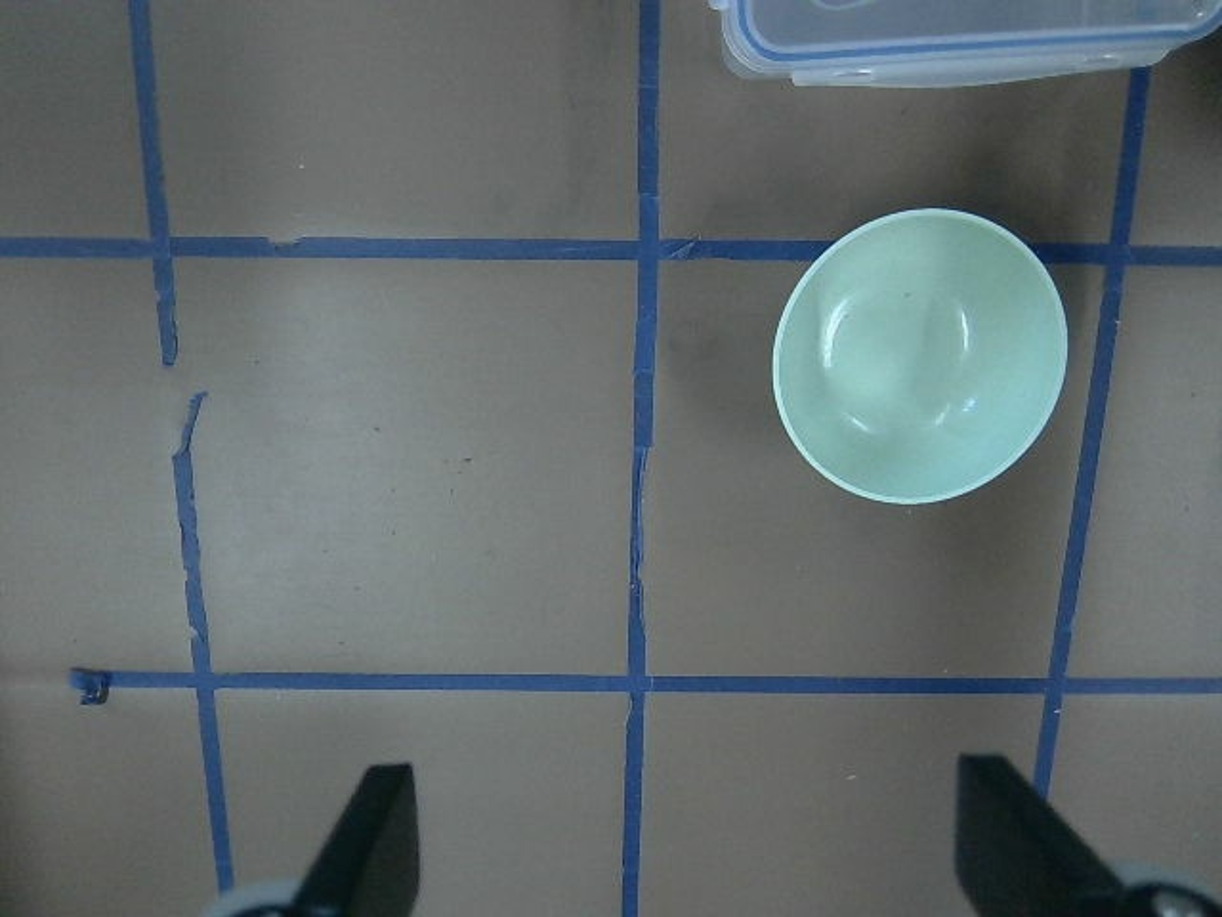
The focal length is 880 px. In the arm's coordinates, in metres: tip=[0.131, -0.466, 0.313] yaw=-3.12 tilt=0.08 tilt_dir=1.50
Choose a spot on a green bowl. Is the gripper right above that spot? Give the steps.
Green bowl: pixel (919, 354)
Spot straight below the gripper: (643, 462)
Offset right in the picture ≈ 0.144 m
Offset up in the picture ≈ 0.056 m
Picture right, in the arm's axes = (cos(yaw), sin(yaw)) = (cos(-3.12), sin(-3.12)) = (-1.000, -0.022)
Picture up, in the arm's axes = (-sin(yaw), cos(yaw)) = (0.022, -1.000)
Move = offset right * picture right + offset up * picture up = 0.144 * (-1.000, -0.022) + 0.056 * (0.022, -1.000) = (-0.143, -0.059) m
New position = tip + move = (0.131, -0.466) + (-0.143, -0.059) = (-0.012, -0.525) m
Length of the move = sqrt((-0.143)^2 + (-0.059)^2) = 0.155 m
Lined up (within 0.02 m)? 0.155 >= 0.02, so no
